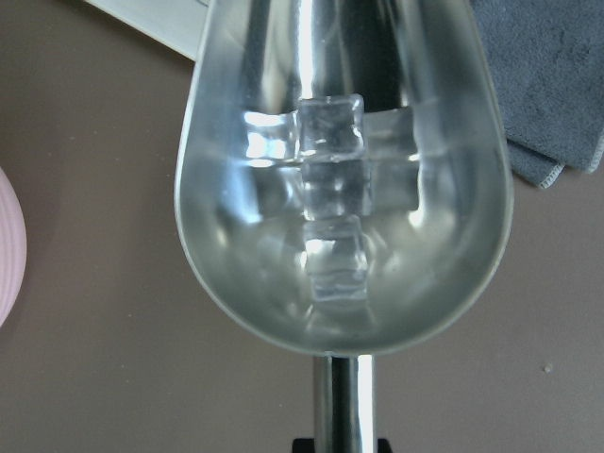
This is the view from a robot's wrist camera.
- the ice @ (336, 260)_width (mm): 18
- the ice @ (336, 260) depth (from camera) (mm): 132
